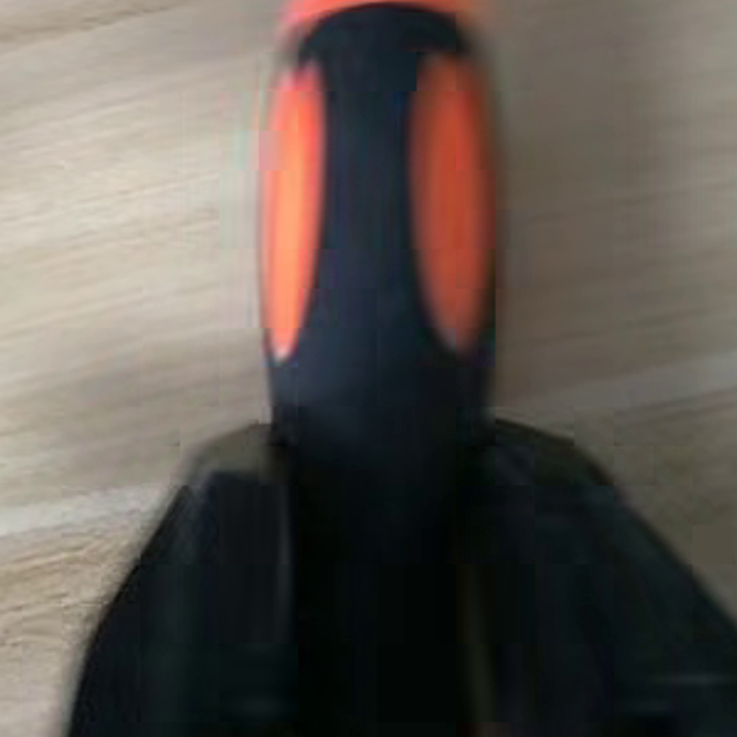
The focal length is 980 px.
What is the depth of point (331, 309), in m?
0.093
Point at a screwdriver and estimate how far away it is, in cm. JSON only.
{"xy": [370, 343], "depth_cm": 9.2}
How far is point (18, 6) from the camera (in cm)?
13.9
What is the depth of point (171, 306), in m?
0.125
